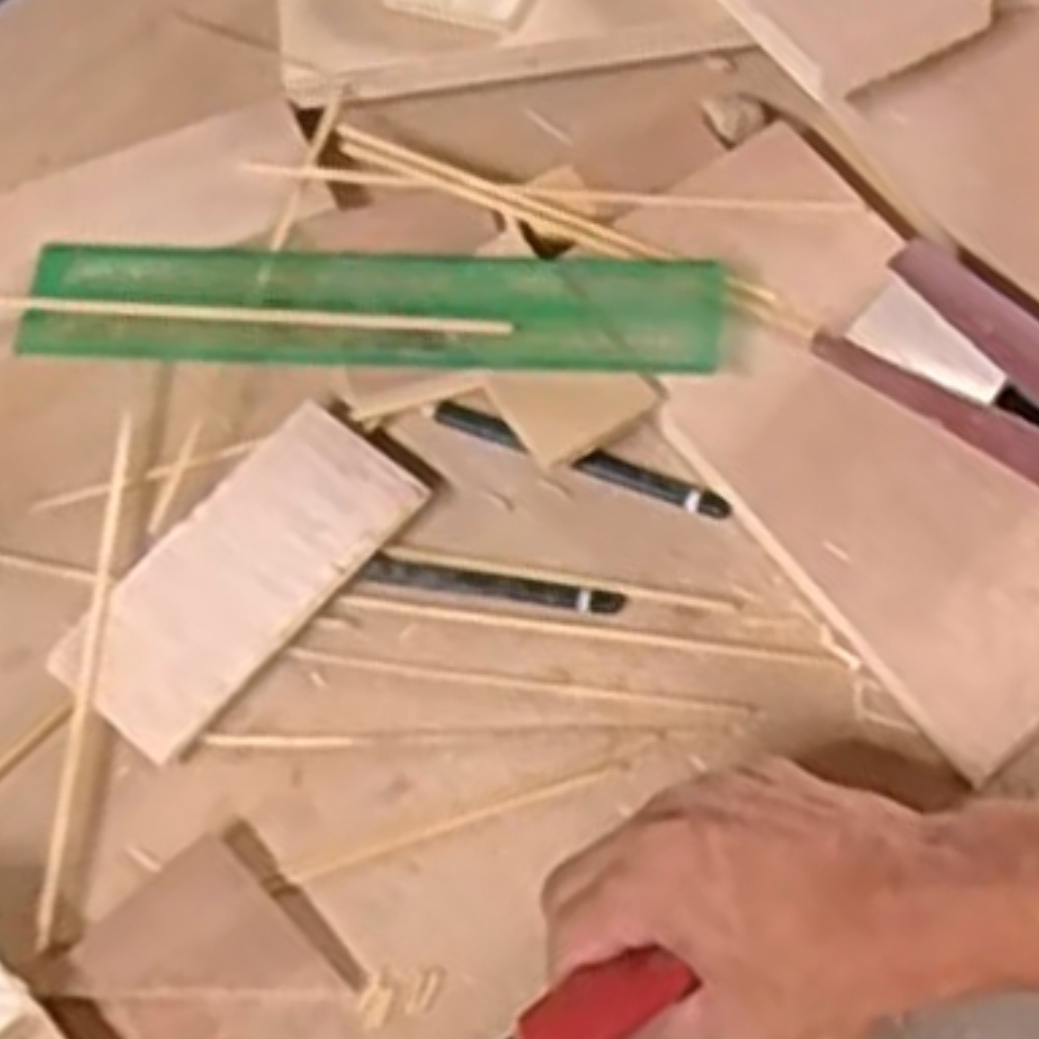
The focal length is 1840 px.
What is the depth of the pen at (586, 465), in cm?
66.8
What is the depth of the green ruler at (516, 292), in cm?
67.2
